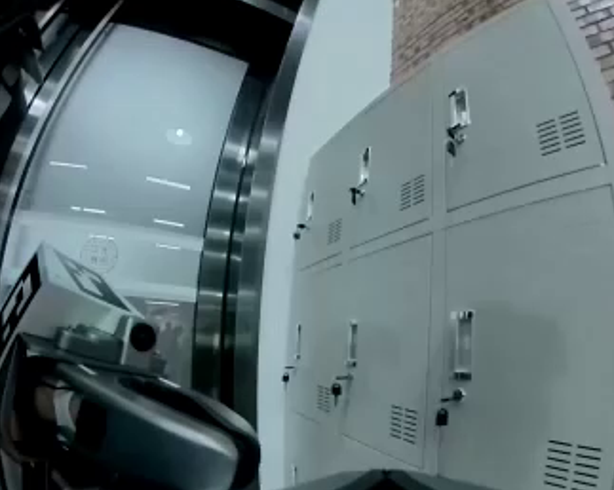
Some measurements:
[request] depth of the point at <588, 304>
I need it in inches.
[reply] 8.7 inches
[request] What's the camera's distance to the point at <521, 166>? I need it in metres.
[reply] 0.359 metres
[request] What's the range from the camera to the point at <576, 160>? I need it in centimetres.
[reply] 28.2 centimetres
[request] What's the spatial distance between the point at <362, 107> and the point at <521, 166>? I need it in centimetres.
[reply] 122.6 centimetres
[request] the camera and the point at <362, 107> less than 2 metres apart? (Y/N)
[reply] Y
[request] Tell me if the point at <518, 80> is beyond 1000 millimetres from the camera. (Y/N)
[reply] N
